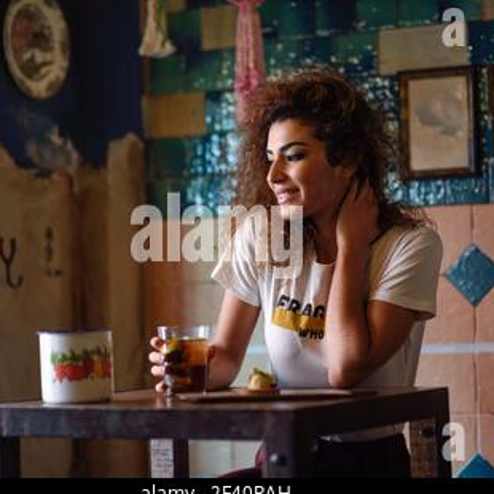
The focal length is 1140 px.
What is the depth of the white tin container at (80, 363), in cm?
192.0
